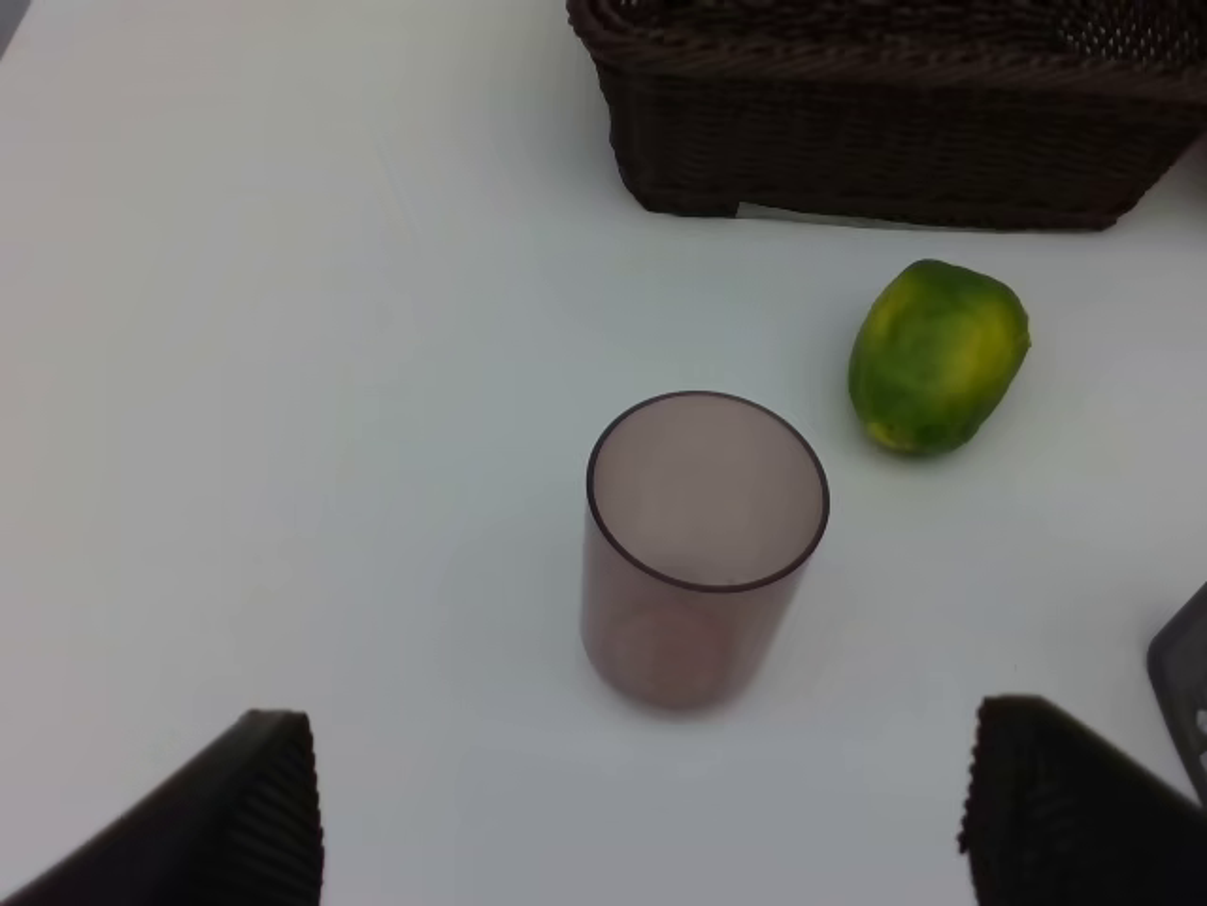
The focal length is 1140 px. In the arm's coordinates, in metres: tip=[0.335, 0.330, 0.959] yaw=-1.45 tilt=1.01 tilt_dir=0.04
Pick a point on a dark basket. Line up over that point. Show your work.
Dark basket: at (887, 116)
Going straight down, the gripper lands: below the image
Error right in the image: about 0.135 m
Error up in the image: about 0.342 m
Image right, in the arm's axes = (cos(yaw), sin(yaw)) = (cos(-1.45), sin(-1.45)) = (0.121, -0.993)
Image up, in the arm's axes = (-sin(yaw), cos(yaw)) = (0.993, 0.121)
Move = error right * image right + error up * image up = 0.135 * (0.121, -0.993) + 0.342 * (0.993, 0.121) = (0.356, -0.093) m
Goal = tip + move = (0.335, 0.330) + (0.356, -0.093) = (0.691, 0.237) m
Length of the move = sqrt(0.356^2 + (-0.093)^2) = 0.368 m
Lined up before the move (within 0.02 m)? 0.368 >= 0.02, so no
